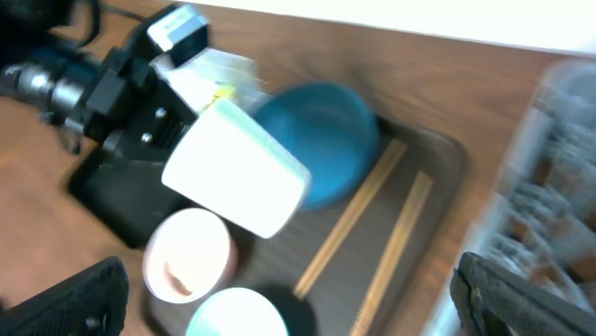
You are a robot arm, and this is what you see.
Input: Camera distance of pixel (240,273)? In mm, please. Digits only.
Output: 435
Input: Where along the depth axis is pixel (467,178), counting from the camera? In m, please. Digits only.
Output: 0.400
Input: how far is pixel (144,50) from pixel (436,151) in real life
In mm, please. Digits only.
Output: 351
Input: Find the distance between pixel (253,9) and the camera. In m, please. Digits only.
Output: 0.720
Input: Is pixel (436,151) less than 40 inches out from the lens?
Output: yes
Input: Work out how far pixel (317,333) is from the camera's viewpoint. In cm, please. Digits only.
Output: 37.1
